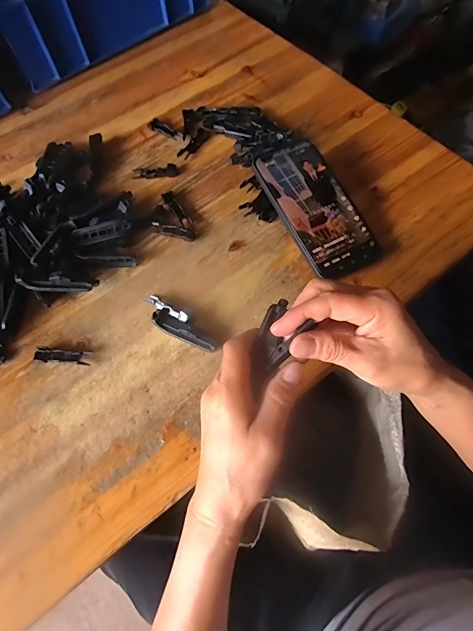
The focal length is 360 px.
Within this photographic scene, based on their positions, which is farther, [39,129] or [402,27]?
[402,27]

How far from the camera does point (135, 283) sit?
1.279ft

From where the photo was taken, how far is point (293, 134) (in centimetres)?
45.3

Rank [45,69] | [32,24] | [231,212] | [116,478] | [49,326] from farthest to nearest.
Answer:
[45,69] → [32,24] → [231,212] → [49,326] → [116,478]

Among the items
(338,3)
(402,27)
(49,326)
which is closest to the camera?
(49,326)

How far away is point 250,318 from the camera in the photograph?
368 mm

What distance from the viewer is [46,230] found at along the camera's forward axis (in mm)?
400

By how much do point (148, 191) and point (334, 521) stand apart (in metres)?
0.461

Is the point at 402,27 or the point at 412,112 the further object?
the point at 402,27

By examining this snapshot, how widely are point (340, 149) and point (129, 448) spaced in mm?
418

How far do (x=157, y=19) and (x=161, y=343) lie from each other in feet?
1.792

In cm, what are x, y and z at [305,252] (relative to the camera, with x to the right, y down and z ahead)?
(7.1, -6.6, 37.7)

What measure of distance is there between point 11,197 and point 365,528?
0.578 meters

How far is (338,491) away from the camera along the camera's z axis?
1.501 ft

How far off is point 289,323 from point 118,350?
0.191 m

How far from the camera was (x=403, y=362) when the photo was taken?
0.242 m

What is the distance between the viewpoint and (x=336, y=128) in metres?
0.474

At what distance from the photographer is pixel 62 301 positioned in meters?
0.382

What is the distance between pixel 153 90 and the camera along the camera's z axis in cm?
53.4

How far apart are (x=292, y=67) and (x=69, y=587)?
0.668 meters

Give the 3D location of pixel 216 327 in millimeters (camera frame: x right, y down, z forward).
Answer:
(-20, 12, 369)

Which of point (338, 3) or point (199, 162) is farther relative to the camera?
point (338, 3)

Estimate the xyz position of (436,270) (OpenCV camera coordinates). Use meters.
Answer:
(0.209, -0.047, 0.380)
